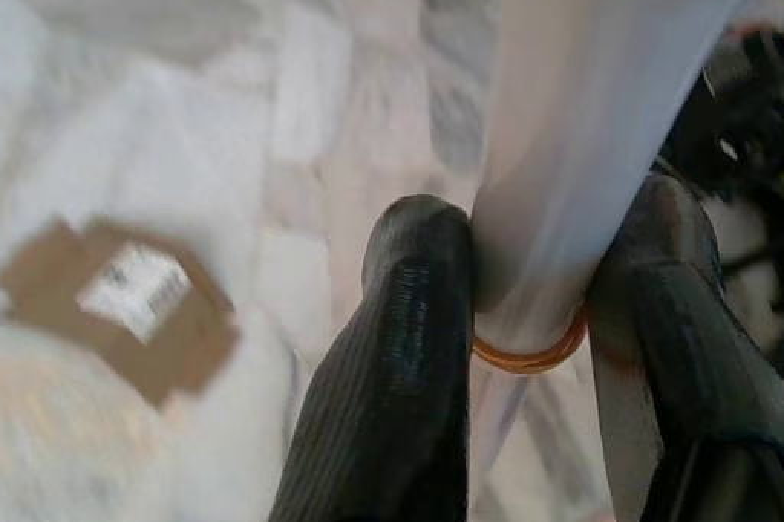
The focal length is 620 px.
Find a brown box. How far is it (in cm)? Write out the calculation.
Location: (118, 290)
Endpoints: (29, 241), (224, 359)
Apparent size = sqrt((224 - 29)^2 + (359 - 241)^2) = 228 px
True size: about 24.4 cm
Distance = focal length * true size / apparent size = 620 * 24.4 / 228 = 66.4 cm
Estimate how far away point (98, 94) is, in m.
0.801
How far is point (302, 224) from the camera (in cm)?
88.4
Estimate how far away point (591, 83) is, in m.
0.061
